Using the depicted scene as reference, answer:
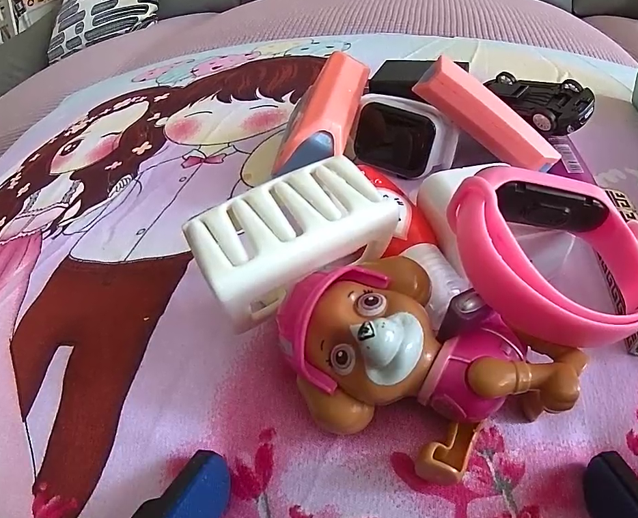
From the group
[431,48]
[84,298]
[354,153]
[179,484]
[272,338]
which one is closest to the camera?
[179,484]

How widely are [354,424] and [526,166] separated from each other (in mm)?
130

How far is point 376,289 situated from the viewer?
110 millimetres

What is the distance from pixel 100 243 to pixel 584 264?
0.22 m

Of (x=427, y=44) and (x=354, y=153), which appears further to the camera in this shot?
(x=427, y=44)

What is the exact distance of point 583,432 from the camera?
10.4 cm

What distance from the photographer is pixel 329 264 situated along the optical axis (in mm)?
115

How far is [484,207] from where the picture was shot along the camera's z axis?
4.09 inches

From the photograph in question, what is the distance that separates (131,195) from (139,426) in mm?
129

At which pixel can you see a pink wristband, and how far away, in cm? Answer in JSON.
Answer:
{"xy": [549, 256], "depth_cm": 13.0}

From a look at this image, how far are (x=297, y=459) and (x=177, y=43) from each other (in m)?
0.40

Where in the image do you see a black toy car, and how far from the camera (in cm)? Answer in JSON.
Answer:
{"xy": [544, 95], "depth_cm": 18.1}

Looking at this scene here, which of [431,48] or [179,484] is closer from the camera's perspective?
[179,484]

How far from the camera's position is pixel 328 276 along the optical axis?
0.361 feet

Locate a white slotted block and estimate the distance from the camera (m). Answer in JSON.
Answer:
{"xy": [289, 226], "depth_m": 0.116}

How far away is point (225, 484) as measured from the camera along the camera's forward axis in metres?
0.10

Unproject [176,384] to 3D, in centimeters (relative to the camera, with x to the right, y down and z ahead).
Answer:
(-5.0, 4.0, 13.4)

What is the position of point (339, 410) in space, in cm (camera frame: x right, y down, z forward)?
(0.5, 3.9, 10.4)

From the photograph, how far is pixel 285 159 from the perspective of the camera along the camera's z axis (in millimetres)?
173

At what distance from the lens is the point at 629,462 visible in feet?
0.30
